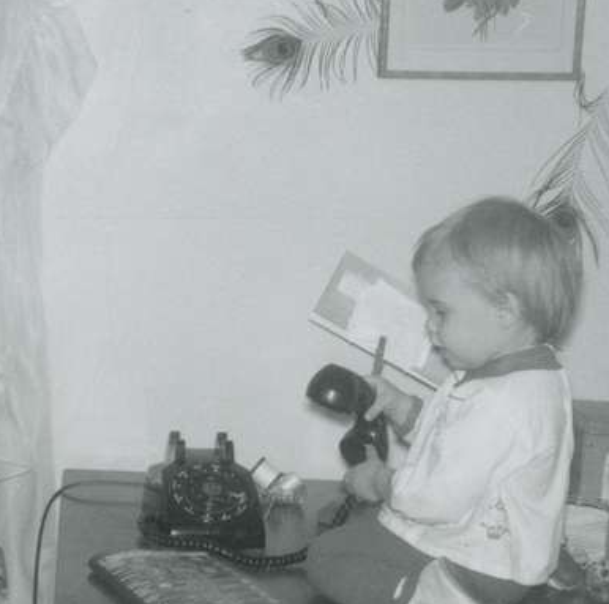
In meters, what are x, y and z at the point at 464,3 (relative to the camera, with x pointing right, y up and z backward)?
(0.25, 0.47, -2.30)

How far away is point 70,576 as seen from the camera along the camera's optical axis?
1862mm

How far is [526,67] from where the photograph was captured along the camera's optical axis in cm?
233

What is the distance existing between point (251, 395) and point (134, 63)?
0.57m

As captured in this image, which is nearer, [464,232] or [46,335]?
[464,232]

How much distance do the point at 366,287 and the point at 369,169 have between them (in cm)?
19

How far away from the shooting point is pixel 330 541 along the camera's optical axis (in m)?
1.93

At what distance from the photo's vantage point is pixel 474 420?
73.4 inches

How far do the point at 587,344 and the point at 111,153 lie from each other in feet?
2.76

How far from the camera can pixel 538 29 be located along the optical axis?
2.32 metres

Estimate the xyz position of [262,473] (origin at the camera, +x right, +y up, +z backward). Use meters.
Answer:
(-0.06, -0.26, -2.19)

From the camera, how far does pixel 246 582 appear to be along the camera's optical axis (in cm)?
183

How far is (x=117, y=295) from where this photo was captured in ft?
7.63

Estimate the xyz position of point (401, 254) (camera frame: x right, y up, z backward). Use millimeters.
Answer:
(157, 77, -2365)

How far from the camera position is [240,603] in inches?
68.5

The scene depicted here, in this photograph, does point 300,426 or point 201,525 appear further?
point 300,426

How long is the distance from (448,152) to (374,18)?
0.25m

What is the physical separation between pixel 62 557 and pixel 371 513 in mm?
483

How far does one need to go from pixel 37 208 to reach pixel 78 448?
399mm

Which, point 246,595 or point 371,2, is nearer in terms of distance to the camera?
point 246,595

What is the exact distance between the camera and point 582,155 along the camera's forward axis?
236 centimetres
